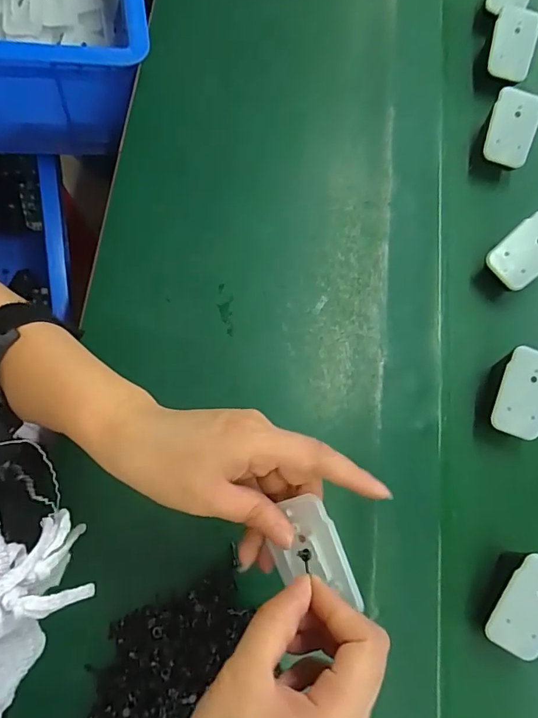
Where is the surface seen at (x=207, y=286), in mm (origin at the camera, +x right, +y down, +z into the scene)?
(-53, -61, 403)

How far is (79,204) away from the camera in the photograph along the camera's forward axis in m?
0.948

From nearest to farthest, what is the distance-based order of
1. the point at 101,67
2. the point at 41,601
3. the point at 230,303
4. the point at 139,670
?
the point at 41,601, the point at 139,670, the point at 230,303, the point at 101,67

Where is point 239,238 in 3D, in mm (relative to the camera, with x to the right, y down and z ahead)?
(-26, -107, 424)

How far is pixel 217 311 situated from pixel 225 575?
20.7 centimetres

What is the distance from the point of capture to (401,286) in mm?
411

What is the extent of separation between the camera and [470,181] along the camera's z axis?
46.3 cm

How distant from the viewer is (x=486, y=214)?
459 millimetres

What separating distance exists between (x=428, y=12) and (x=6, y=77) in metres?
0.428

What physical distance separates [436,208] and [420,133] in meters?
0.087

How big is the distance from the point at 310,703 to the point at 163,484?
118 millimetres

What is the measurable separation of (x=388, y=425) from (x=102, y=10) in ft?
1.805

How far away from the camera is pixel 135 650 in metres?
0.301

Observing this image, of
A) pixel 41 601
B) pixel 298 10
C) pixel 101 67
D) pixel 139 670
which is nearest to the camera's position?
pixel 41 601

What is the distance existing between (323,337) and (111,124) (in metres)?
0.346

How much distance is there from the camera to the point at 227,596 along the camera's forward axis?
31.6 cm

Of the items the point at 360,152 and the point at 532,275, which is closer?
the point at 532,275

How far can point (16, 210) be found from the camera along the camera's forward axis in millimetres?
650

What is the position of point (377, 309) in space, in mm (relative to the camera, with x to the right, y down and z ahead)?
(93, -42, 406)

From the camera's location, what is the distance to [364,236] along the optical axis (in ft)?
1.395

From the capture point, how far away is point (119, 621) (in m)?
0.312

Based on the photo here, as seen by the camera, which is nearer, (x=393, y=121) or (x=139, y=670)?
(x=139, y=670)

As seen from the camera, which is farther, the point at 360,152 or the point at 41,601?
the point at 360,152
